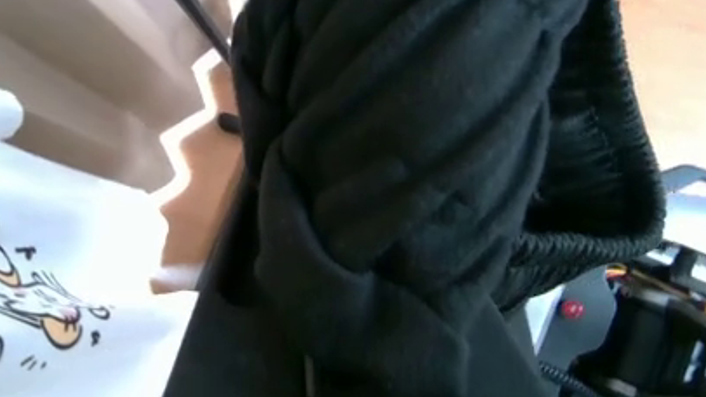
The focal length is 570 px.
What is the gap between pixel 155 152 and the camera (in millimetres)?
1241

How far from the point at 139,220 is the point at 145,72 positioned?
31.7cm

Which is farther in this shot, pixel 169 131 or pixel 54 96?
pixel 169 131

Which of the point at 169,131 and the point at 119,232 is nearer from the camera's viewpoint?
the point at 119,232

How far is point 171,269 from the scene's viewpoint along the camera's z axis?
1.30 m

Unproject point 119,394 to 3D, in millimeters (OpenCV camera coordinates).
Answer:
(-241, 202, 567)

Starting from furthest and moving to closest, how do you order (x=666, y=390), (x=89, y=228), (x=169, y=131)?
(x=169, y=131) > (x=666, y=390) > (x=89, y=228)

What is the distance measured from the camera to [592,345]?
959mm

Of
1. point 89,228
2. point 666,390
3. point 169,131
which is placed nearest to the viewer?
point 89,228

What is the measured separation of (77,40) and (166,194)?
535 millimetres

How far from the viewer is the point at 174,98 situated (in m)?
1.23

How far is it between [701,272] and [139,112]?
108.5cm

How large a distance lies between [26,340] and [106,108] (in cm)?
68.2

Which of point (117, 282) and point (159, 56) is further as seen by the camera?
point (159, 56)

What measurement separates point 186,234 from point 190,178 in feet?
0.45

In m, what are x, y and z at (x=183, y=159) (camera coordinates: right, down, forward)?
(-0.424, -0.098, 1.365)

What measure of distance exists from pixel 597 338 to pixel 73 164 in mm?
903

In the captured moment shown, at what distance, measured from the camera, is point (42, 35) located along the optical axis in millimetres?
817

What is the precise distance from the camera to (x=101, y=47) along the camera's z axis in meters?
0.94

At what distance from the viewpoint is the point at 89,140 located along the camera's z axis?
3.028 ft

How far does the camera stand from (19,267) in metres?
0.60

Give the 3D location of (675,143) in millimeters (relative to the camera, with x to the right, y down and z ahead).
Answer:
(656, -116, 1239)

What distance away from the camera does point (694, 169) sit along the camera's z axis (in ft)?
3.20
